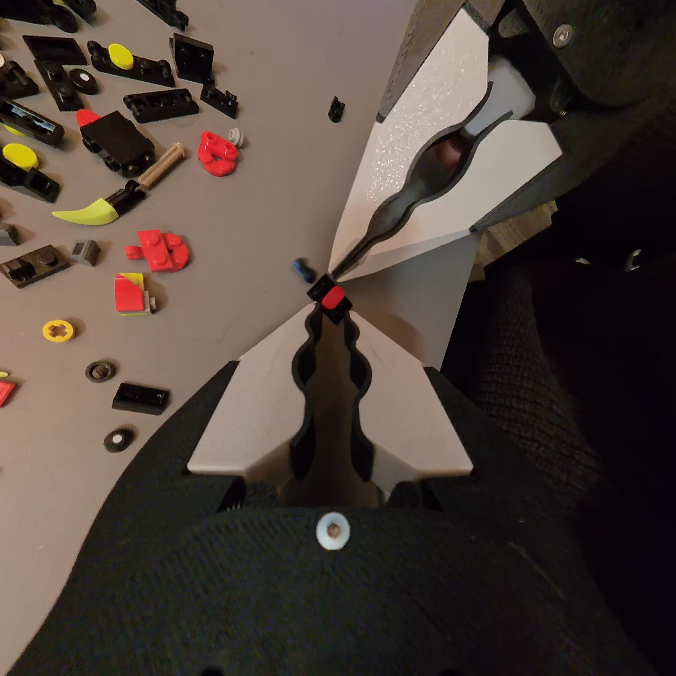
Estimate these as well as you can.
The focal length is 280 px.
The depth at the surface at column 667, row 275 is 171 mm.
Looking through the camera, the surface at column 134, row 163 is about 112 mm away.
Between the surface at column 667, row 275 and the surface at column 46, row 437, the distance is 314 mm.
The estimated depth of the surface at column 60, row 501 from the camera is 94 mm.
The surface at column 198, row 350 and the surface at column 458, row 250 are 208 mm apart.
Looking through the camera, the surface at column 573, row 115 is about 104 mm away.
